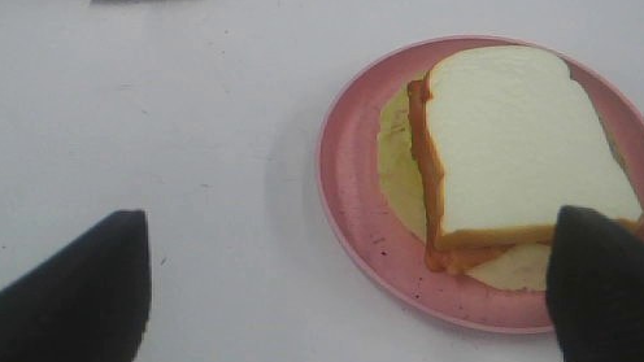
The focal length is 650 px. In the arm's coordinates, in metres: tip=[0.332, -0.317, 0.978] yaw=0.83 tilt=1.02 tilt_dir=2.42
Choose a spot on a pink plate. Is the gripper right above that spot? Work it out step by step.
Pink plate: at (357, 191)
Where the gripper would land: below the image
Offset right in the image ~ 0.003 m
Offset up in the image ~ 0.146 m
Image right, in the arm's axes = (cos(yaw), sin(yaw)) = (cos(0.83), sin(0.83)) = (0.675, 0.738)
Image up, in the arm's axes = (-sin(yaw), cos(yaw)) = (-0.738, 0.675)
Move = offset right * image right + offset up * image up = 0.003 * (0.675, 0.738) + 0.146 * (-0.738, 0.675) = (-0.106, 0.101) m
Target = tip + move = (0.332, -0.317) + (-0.106, 0.101) = (0.226, -0.216) m
Distance to move = sqrt((-0.106)**2 + 0.101**2) = 0.146 m
Lined up (within 0.02 m)? 0.146 >= 0.02, so no
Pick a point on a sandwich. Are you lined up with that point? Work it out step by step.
Sandwich: at (518, 151)
Where the gripper would land: below the image
Offset right in the image ~ 0.094 m
Offset up in the image ~ 0.146 m
Image right, in the arm's axes = (cos(yaw), sin(yaw)) = (cos(0.83), sin(0.83)) = (0.675, 0.738)
Image up, in the arm's axes = (-sin(yaw), cos(yaw)) = (-0.738, 0.675)
Move = offset right * image right + offset up * image up = 0.094 * (0.675, 0.738) + 0.146 * (-0.738, 0.675) = (-0.044, 0.168) m
Target = tip + move = (0.332, -0.317) + (-0.044, 0.168) = (0.288, -0.149) m
Distance to move = sqrt((-0.044)**2 + 0.168**2) = 0.174 m
Lined up (within 0.02 m)? 0.174 >= 0.02, so no
